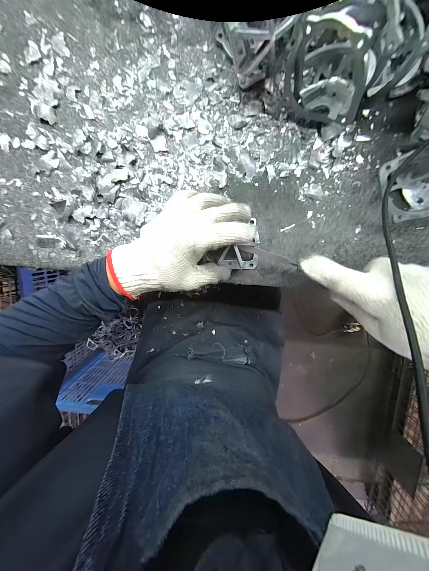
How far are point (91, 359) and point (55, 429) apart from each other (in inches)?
41.24

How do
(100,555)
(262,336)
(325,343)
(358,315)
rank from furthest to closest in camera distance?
(325,343) > (262,336) > (358,315) > (100,555)

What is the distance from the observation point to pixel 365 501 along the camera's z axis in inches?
49.63

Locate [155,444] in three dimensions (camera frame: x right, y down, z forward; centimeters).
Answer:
(-5.1, 13.8, 16.5)

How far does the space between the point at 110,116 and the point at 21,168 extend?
0.509 ft

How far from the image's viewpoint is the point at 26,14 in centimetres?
25.0

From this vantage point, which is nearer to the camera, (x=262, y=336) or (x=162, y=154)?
(x=162, y=154)

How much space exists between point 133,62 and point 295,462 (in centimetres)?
50.9

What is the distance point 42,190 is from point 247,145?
1.020 ft

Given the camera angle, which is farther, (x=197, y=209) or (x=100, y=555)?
(x=197, y=209)

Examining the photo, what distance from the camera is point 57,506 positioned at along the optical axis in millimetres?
116

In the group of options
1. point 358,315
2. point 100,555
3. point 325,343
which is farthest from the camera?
point 325,343

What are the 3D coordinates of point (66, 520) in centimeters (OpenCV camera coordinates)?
(-8.7, 13.9, 11.3)

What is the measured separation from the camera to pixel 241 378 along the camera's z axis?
0.316 meters

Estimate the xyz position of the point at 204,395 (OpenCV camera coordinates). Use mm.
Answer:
(-11, 122, 213)

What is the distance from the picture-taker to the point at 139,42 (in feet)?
0.818

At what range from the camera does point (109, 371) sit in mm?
1023

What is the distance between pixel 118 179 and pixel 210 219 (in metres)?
0.151

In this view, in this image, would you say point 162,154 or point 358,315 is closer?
point 358,315

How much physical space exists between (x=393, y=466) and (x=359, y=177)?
65.71 inches

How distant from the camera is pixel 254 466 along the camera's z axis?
123 millimetres

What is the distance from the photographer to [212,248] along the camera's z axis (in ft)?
0.749

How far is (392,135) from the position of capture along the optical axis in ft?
0.832
